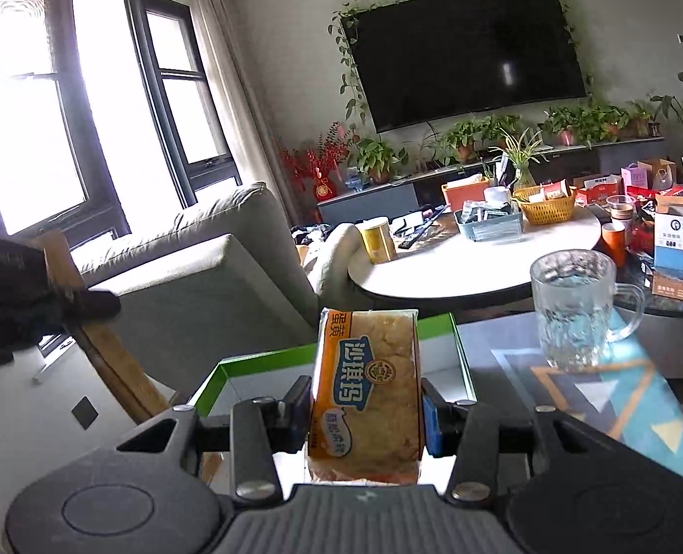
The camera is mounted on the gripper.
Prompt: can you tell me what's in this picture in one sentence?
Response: a black gripper is holding an orange and clear snack packet with chinese writing over a green-edged white box, with a glass mug, a sofa, a round white table, plants and a wall-mounted tv around it.

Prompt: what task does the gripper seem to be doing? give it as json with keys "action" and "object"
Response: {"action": "holding a packet over an open box, either putting it in or taking it out", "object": "packaged snack"}

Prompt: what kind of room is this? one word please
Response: living room

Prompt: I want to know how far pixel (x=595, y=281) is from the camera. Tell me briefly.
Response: In this image, the depth of pixel (x=595, y=281) is roughly 26.1 cm.

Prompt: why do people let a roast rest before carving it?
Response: resting lets the juices settle back into the meat so fewer run out when it's cut.

